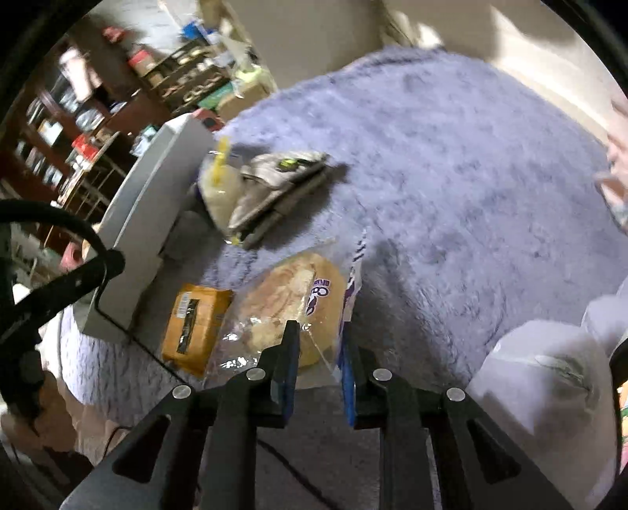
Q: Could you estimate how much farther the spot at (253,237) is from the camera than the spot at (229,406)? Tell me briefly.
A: About 18.2 centimetres.
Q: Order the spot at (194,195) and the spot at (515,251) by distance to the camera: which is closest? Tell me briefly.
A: The spot at (515,251), I think.
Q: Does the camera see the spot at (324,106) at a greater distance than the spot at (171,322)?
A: yep
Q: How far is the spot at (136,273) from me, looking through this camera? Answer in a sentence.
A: That's 23.4 centimetres.
